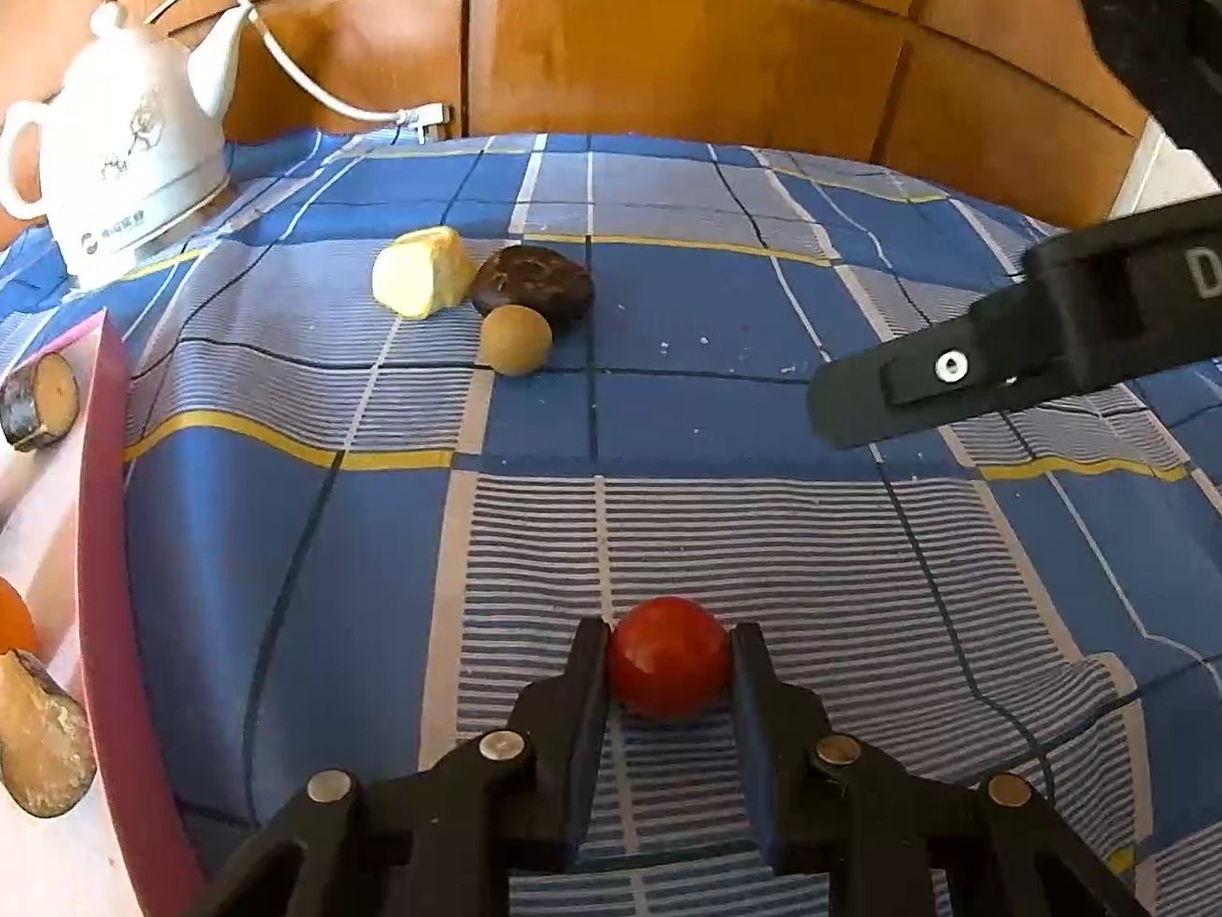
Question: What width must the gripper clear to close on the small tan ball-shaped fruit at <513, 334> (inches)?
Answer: 0.9 in.

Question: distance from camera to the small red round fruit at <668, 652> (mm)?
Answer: 105 mm.

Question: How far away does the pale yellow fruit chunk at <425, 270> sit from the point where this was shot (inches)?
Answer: 7.4 in.

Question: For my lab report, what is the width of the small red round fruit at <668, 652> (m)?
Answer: 0.024 m.

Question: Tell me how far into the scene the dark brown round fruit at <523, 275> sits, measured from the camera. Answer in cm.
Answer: 19.2 cm.

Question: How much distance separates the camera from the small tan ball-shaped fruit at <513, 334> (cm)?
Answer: 17.6 cm.

